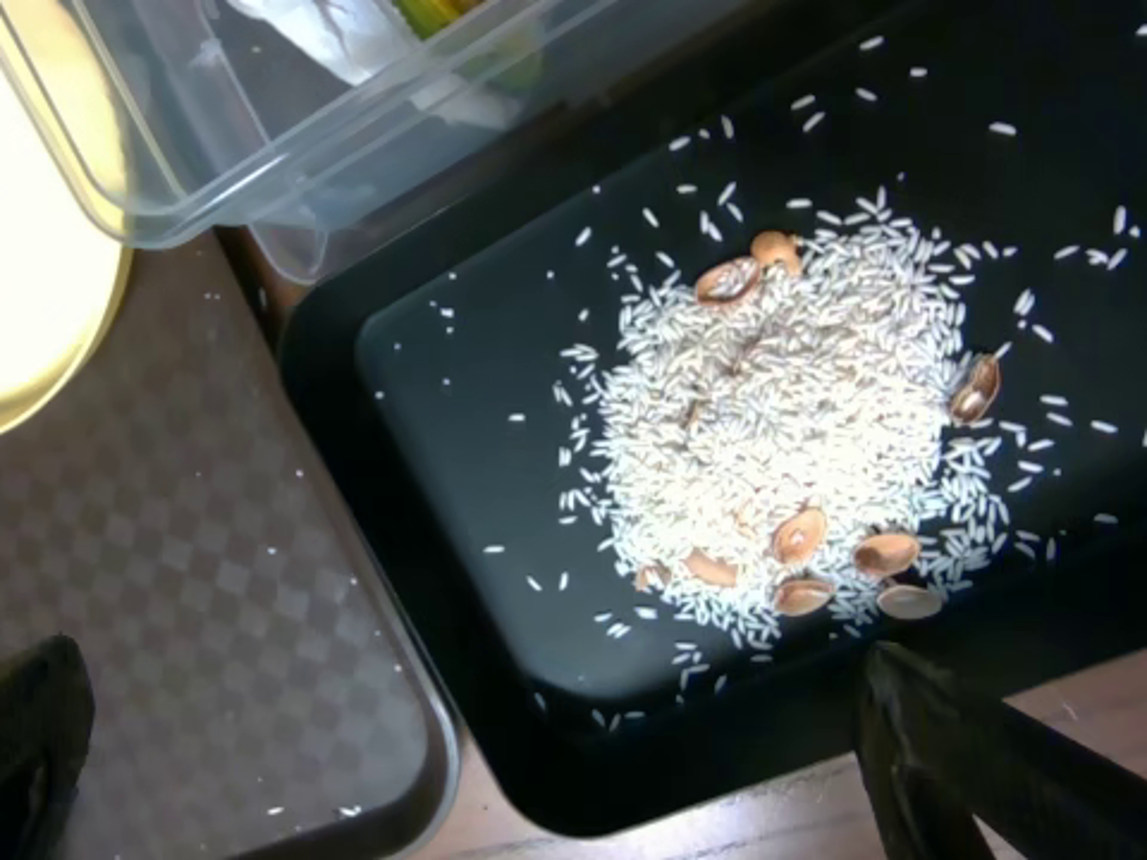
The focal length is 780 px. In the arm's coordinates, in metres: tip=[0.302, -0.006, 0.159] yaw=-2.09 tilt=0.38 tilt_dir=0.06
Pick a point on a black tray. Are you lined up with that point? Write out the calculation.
Black tray: pixel (1045, 68)
Where the gripper would land: (571, 477)
Offset right in the image ≈ 0.129 m
Offset up in the image ≈ 0.121 m
Image right, in the arm's axes = (cos(yaw), sin(yaw)) = (cos(-2.09), sin(-2.09)) = (-0.496, -0.868)
Image up, in the arm's axes = (-sin(yaw), cos(yaw)) = (0.868, -0.496)
Move = offset right * image right + offset up * image up = 0.129 * (-0.496, -0.868) + 0.121 * (0.868, -0.496) = (0.041, -0.172) m
Goal = tip + move = (0.302, -0.006) + (0.041, -0.172) = (0.343, -0.178) m
Length of the move = sqrt(0.041^2 + (-0.172)^2) = 0.177 m
Lined up (within 0.02 m)? 0.177 >= 0.02, so no
